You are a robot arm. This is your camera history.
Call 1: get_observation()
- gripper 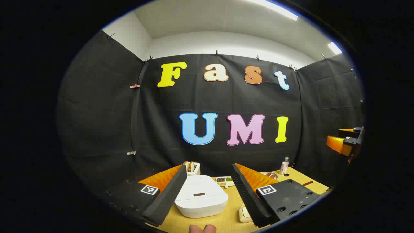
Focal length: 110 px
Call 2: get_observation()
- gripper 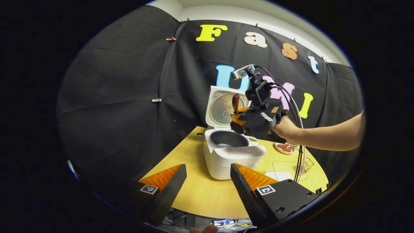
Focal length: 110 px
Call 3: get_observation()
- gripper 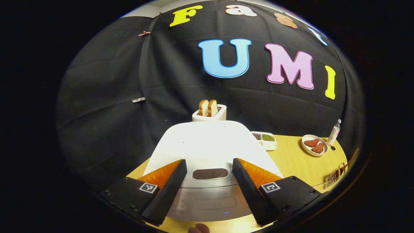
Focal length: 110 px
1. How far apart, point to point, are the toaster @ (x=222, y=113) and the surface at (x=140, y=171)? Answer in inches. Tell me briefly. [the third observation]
Somewhere around 17.5 inches.
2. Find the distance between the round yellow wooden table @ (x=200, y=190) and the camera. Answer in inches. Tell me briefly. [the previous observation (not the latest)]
Approximately 12.0 inches.
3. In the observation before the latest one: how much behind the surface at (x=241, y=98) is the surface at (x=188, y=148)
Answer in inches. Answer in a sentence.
The gap is 3.1 inches.
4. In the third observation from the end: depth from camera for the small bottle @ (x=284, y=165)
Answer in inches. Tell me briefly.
Close to 23.9 inches.
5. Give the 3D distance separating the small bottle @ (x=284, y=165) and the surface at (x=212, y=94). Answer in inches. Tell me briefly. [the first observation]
Close to 38.0 inches.
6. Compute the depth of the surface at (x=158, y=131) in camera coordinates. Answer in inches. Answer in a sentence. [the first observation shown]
The surface at (x=158, y=131) sits about 33.8 inches away.
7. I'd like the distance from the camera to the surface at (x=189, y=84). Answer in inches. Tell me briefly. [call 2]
33.8 inches or so.
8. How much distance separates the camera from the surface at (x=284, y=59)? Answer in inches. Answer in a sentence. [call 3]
I'd estimate 14.7 inches.
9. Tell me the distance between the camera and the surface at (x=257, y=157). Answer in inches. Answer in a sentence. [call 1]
That's 32.5 inches.
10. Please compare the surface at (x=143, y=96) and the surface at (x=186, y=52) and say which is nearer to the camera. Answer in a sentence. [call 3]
It looks like the surface at (x=186, y=52) is nearer.
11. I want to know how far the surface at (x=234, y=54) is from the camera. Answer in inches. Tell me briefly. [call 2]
About 28.3 inches.
